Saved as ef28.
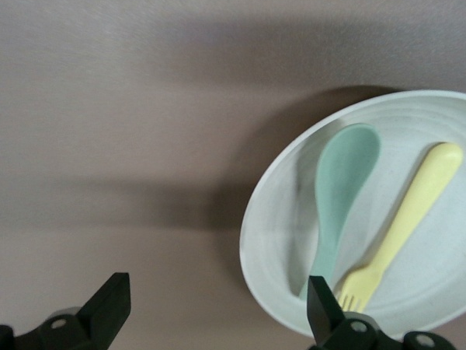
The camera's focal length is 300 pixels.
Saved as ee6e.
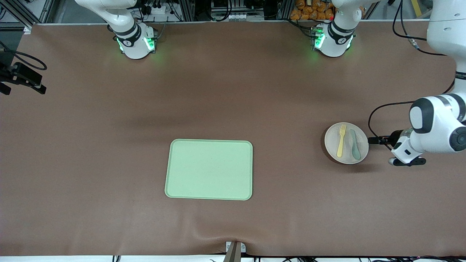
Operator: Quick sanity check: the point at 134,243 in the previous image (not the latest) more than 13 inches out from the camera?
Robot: No
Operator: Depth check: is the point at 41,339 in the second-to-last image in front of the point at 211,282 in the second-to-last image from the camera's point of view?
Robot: Yes
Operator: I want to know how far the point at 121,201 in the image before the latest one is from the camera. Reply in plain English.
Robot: The point at 121,201 in the image before the latest one sits 8.4 inches from the camera.
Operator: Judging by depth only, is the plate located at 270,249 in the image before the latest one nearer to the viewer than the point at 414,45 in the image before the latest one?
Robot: No
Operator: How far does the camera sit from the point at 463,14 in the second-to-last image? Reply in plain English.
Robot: The distance from the camera to the point at 463,14 in the second-to-last image comes out to 6.6 inches.
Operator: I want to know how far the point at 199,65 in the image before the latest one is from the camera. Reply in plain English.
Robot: The range from the camera to the point at 199,65 in the image before the latest one is 6.9 inches.
